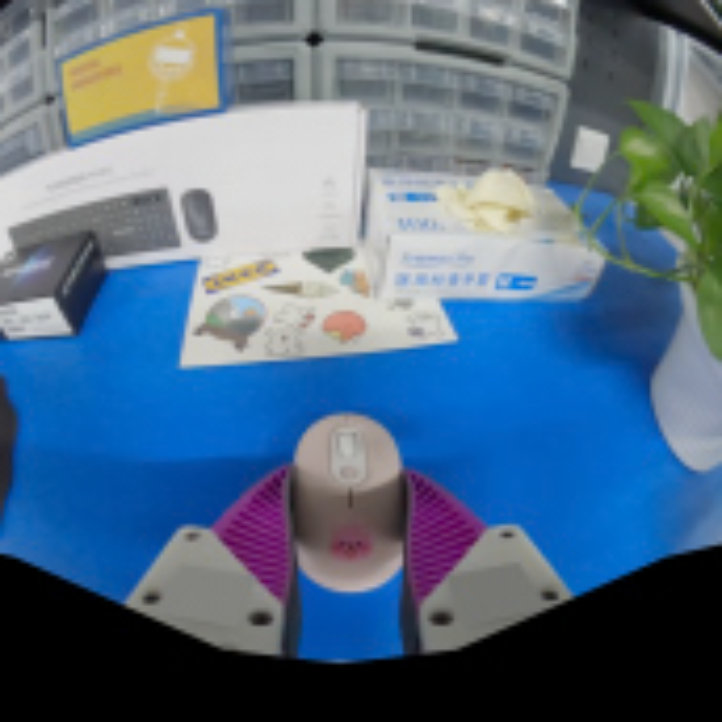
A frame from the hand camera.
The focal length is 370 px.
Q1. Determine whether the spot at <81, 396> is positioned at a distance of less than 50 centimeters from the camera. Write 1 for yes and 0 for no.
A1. 1

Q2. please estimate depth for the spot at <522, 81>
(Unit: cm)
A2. 27.2

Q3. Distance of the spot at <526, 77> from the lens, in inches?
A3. 10.6

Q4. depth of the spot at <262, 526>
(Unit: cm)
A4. 10.7

